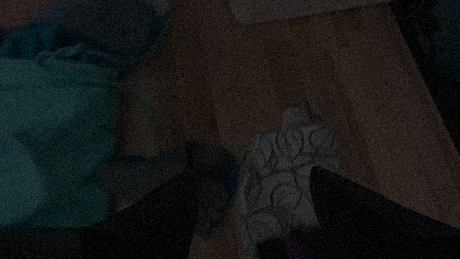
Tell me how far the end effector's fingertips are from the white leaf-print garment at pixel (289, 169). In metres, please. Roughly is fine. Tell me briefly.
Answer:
Looks like 0.18 meters.
